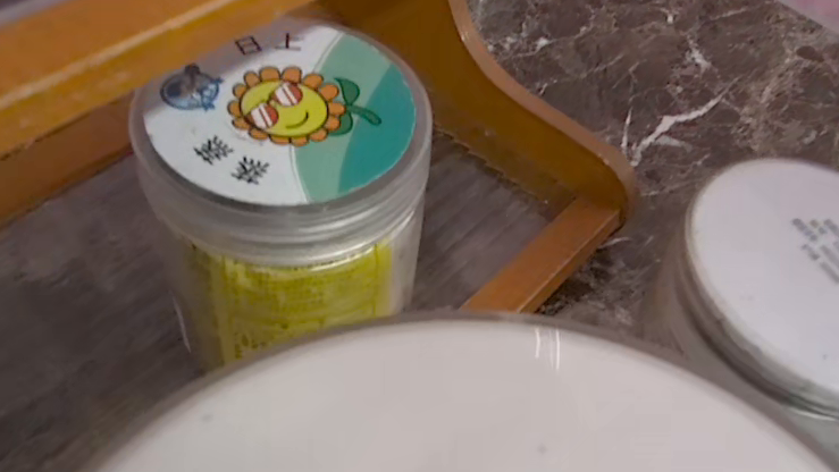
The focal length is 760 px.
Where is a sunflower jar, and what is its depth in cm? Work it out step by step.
Location: (280, 136)
Edges: (159, 220), (429, 140)
Span in pixels = √((429 - 159)² + (220 - 140)²) = 282 px
Real span ≈ 7.5 cm
Distance from the camera = focal length · real span / span in pixels = 760 · 7.5 / 282 = 20.2 cm
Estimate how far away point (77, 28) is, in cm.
13.6
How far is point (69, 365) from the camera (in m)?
0.27
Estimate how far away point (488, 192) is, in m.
0.35
